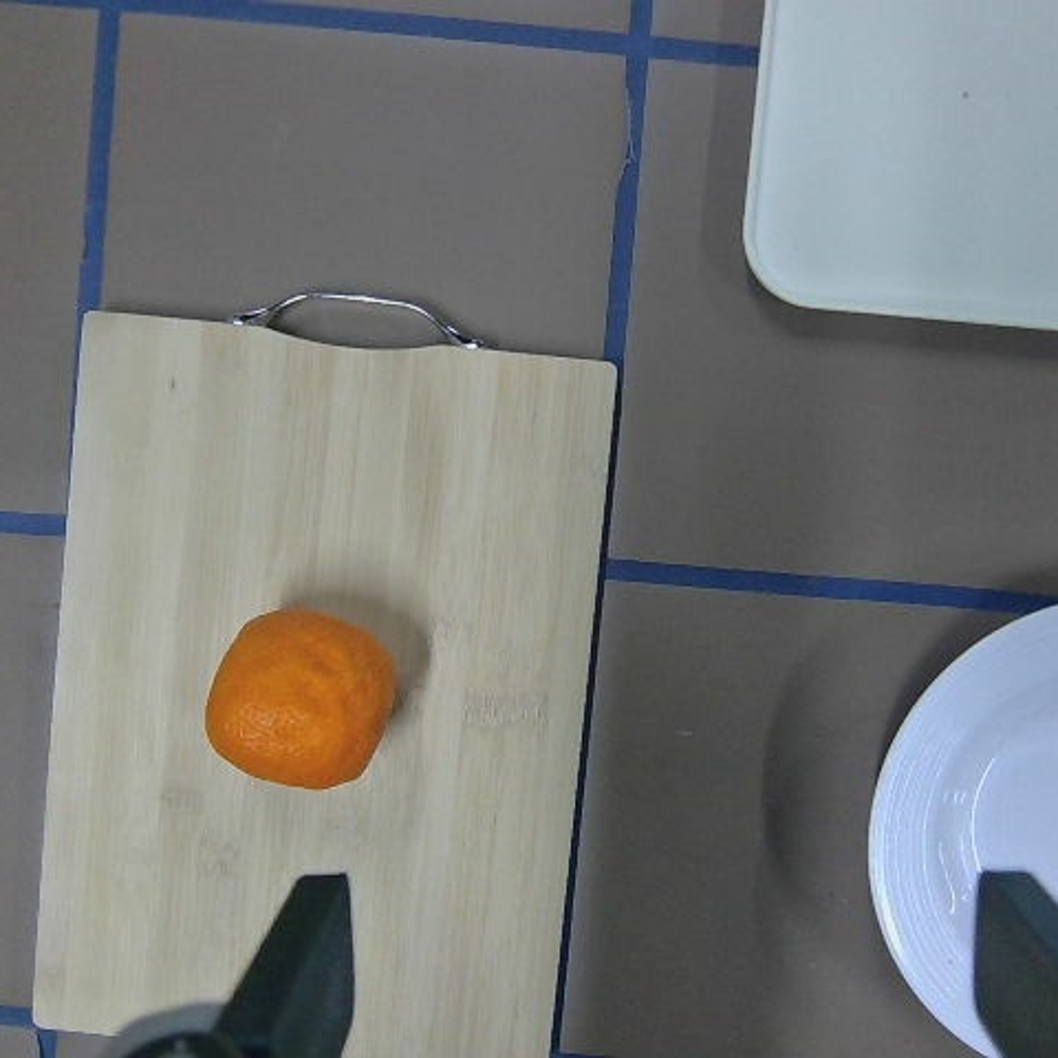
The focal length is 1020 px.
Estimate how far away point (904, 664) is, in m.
0.484
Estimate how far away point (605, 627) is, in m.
0.481
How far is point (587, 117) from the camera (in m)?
0.467
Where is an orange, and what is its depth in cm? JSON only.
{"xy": [300, 699], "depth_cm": 40.6}
